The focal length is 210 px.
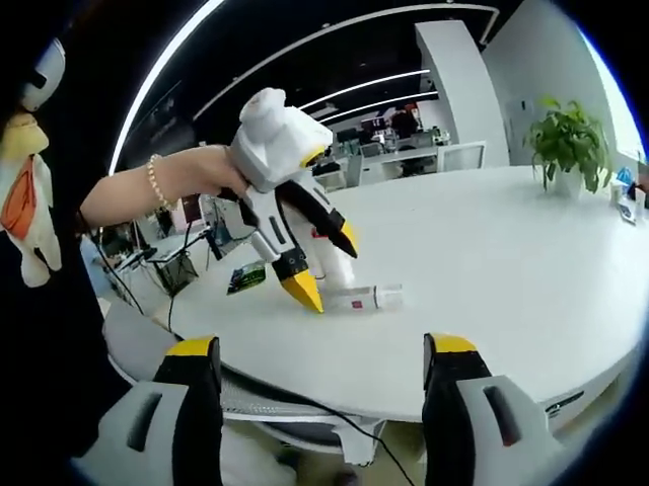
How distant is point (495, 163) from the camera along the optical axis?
1.982 m

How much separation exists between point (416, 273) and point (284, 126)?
324mm

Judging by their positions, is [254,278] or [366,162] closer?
[254,278]

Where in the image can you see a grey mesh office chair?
[294,425]

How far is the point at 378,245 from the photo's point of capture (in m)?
0.502

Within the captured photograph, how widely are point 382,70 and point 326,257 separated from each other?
497.7 cm

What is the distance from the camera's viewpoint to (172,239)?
3.054 ft

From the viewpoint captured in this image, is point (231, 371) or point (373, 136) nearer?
point (231, 371)

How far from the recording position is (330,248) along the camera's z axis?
333 millimetres

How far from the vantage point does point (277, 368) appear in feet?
0.854

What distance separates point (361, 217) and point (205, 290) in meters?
0.573

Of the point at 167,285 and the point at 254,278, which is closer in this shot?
the point at 254,278

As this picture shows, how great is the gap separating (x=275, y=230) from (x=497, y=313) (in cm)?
29.8

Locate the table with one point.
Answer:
(507,263)

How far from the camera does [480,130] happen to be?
6.135 ft

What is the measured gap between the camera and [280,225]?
191 millimetres

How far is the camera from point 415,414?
0.476 feet

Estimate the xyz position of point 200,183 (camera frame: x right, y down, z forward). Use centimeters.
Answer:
(-12.8, -6.3, 19.3)

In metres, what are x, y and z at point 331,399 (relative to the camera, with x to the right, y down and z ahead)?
(0.011, 0.178, 0.196)
